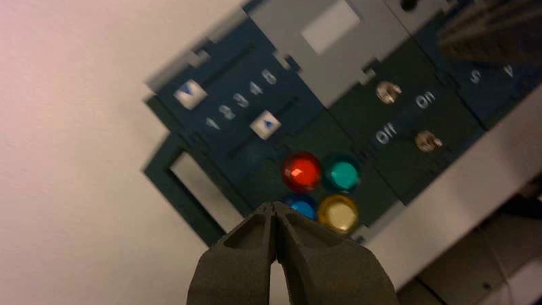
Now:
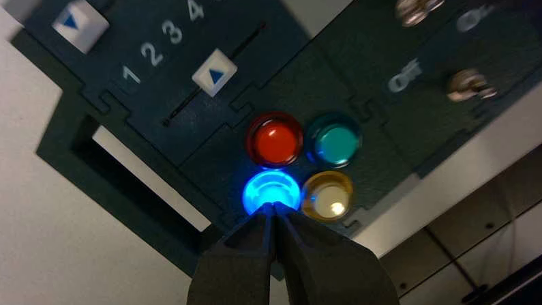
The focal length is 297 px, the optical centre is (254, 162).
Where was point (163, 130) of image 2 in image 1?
[228, 160]
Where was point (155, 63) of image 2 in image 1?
[230, 118]
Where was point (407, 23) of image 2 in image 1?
[383, 102]
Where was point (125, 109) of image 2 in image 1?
[206, 145]
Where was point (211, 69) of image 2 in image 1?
[262, 122]
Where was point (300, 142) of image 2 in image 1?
[319, 173]
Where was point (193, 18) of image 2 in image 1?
[255, 93]
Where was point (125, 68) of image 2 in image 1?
[210, 120]
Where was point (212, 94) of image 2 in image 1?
[264, 138]
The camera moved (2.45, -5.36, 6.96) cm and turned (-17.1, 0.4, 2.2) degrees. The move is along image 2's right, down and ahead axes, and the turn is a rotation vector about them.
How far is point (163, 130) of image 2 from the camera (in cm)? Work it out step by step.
Same point in image 1: (228, 160)
Lens distortion: small
Without the rotation = (228, 160) rotated by (17.1, -0.4, -2.2) degrees = (223, 70)
Disparity in x = 223 - 163 = 60 px
Pixels from centre = 223 - 254 = -31 px
Depth = (focal length × move right - pixels from centre × move ahead) / disparity = (297 × 2.45 - (-31) × 6.96) / 60 = (727.65 - (-215.76)) / 60 = 943.41 / 60 = 15.7 cm
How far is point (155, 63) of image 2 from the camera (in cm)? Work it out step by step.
Same point in image 1: (230, 118)
Lens distortion: small
Without the rotation = (230, 118) rotated by (17.1, -0.4, -2.2) degrees = (222, 21)
Disparity in x = 222 - 155 = 67 px
Pixels from centre = 222 - 254 = -32 px
Depth = (focal length × move right - pixels from centre × move ahead) / disparity = (297 × 2.45 - (-32) × 6.96) / 67 = (727.65 - (-222.72)) / 67 = 950.37 / 67 = 14.2 cm
